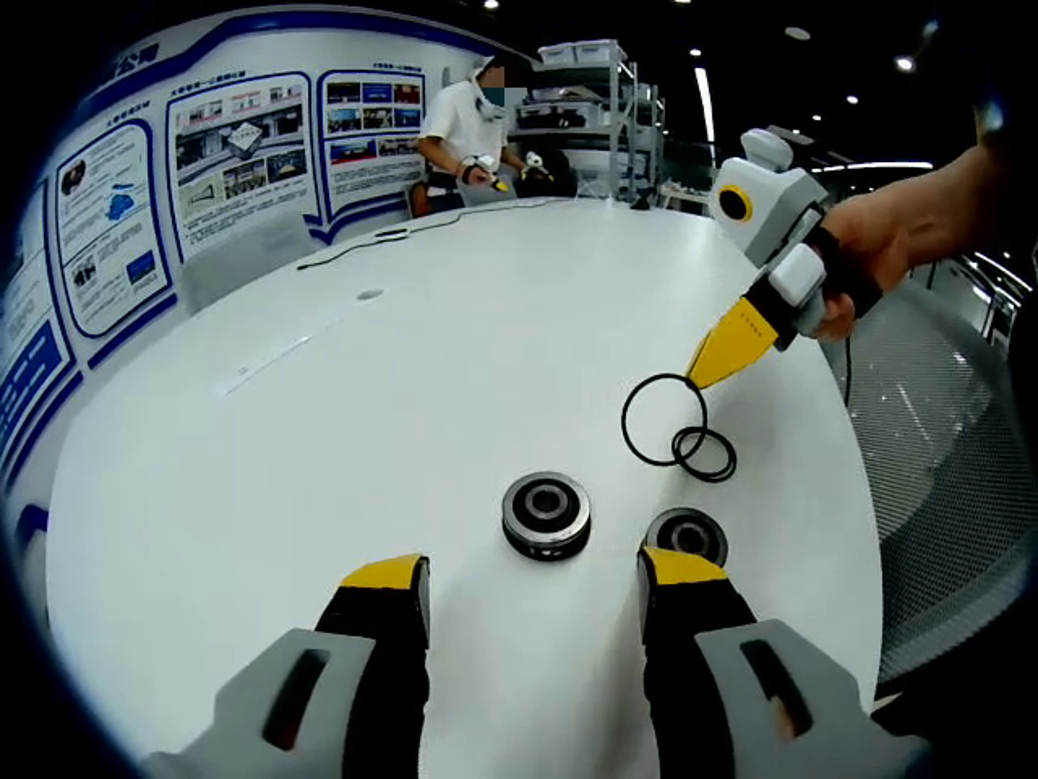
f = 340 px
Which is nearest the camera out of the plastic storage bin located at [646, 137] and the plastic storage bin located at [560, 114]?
plastic storage bin located at [560, 114]
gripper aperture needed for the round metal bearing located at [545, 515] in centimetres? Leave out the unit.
4.0
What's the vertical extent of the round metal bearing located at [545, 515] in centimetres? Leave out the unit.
2.1
